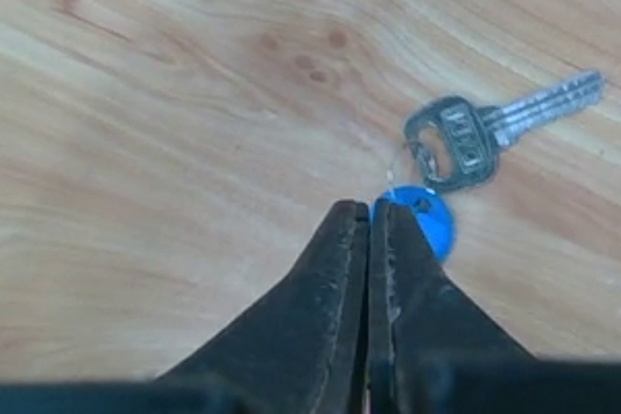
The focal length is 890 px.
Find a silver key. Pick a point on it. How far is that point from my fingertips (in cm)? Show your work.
Where the fingertips would meet: at (334, 224), depth ≈ 14.9 cm
Silver key: at (479, 131), depth ≈ 22.8 cm
Ahead = object depth - fingertip depth = 22.8 - 14.9 = 7.9 cm
Right of the fingertips ≈ 3.4 cm
Down from the fingertips ≈ -1.4 cm
Distance = √(ahead² + right² + down²) = √(7.9² + 3.4² + (-1.4)²) = 8.7 cm
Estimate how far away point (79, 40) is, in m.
0.25
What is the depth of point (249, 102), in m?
0.24
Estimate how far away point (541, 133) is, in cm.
22.7
